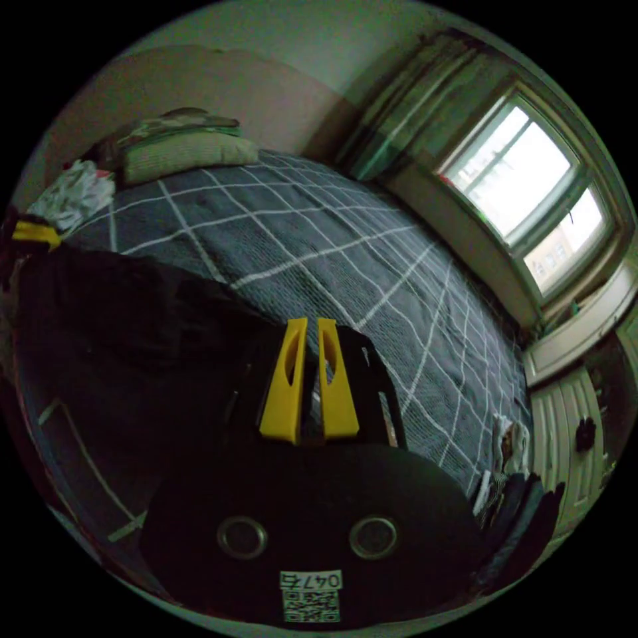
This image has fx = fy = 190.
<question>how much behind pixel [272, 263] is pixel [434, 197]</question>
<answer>770 millimetres</answer>
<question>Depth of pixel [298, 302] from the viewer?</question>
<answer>333 millimetres</answer>
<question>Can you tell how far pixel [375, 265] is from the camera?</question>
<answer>526 millimetres</answer>
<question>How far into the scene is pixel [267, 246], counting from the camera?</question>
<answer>364 millimetres</answer>
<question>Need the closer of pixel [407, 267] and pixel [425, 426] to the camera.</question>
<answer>pixel [425, 426]</answer>
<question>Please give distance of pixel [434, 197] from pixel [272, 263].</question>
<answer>1521 millimetres</answer>
